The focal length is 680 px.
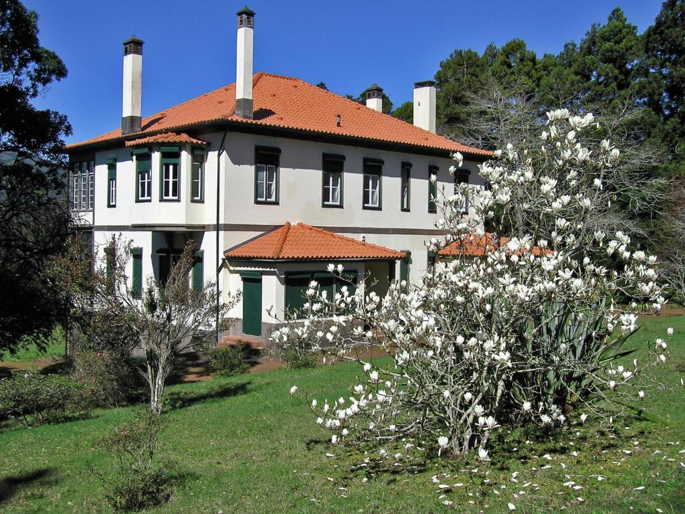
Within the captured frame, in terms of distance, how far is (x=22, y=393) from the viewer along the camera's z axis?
1341cm

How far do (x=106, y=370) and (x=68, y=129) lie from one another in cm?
956

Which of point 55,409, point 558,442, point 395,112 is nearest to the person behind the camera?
point 558,442

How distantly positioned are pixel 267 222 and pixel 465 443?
52.9 feet

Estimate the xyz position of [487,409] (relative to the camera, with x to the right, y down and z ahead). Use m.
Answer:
(1.66, 1.75, 7.84)

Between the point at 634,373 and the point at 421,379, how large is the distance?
7.88 ft

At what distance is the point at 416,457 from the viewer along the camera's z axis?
826cm

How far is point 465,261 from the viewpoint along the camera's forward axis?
8375mm

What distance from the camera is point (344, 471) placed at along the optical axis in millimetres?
7977

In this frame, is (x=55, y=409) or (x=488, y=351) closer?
(x=488, y=351)

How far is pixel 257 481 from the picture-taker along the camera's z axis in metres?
7.93

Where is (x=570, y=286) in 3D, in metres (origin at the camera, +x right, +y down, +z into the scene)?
(2.51, 0.33, 7.55)

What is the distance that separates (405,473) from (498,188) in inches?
138

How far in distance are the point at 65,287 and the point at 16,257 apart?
8.00 m

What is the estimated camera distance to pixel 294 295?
70.4 feet

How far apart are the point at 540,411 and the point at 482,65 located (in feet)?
134

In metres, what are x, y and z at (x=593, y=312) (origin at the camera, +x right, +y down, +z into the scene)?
(3.14, 0.70, 8.58)

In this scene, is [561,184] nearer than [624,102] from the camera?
Yes

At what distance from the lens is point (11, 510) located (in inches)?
316

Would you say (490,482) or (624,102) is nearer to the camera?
(490,482)

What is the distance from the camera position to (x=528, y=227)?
361 inches

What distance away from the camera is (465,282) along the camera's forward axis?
24.4 ft

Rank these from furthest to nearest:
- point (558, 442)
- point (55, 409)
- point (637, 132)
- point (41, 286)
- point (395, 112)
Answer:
point (395, 112)
point (637, 132)
point (41, 286)
point (55, 409)
point (558, 442)
